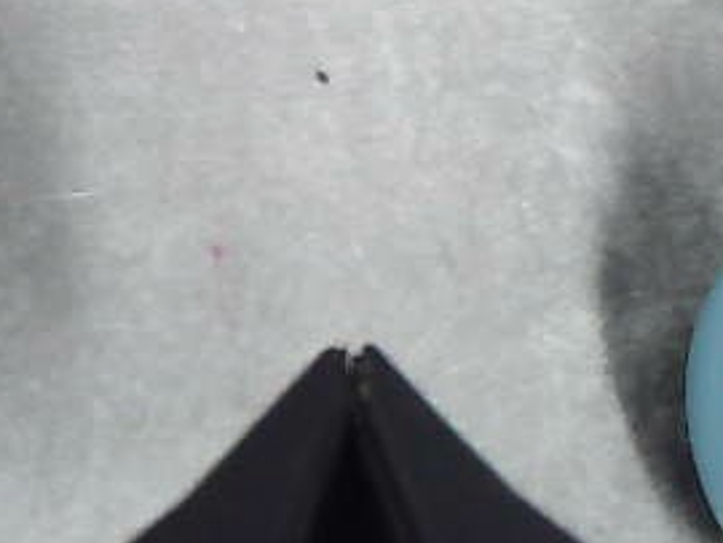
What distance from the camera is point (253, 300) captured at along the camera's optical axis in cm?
25.3

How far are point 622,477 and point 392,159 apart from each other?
94 mm

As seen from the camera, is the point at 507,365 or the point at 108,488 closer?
the point at 108,488

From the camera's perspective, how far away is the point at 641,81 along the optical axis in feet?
1.077

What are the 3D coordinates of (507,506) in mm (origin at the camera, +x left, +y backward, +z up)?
(-11, -97, -18)

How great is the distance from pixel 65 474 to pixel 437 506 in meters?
0.144

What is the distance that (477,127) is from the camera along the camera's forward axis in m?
0.295

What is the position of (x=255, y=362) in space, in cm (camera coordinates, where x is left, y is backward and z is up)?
(2.2, -25.1, -1.8)

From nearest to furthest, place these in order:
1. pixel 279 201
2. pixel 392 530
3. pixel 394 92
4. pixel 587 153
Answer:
pixel 392 530, pixel 279 201, pixel 394 92, pixel 587 153

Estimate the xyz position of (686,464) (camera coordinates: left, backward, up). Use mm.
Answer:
(-80, -309, -47)

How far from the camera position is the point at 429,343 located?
0.901 ft

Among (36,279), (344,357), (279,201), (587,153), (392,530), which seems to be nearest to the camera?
(392,530)

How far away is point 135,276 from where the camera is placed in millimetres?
240

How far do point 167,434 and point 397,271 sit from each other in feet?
0.215

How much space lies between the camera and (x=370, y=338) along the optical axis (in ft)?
0.875

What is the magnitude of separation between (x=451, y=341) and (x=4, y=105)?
0.365 ft

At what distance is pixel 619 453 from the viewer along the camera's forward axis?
0.978ft

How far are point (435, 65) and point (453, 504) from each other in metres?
0.206

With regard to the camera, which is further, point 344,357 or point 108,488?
point 108,488

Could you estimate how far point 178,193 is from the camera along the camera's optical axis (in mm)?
248

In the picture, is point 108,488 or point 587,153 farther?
point 587,153

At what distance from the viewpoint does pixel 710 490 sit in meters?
0.288

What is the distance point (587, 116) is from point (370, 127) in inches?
2.70
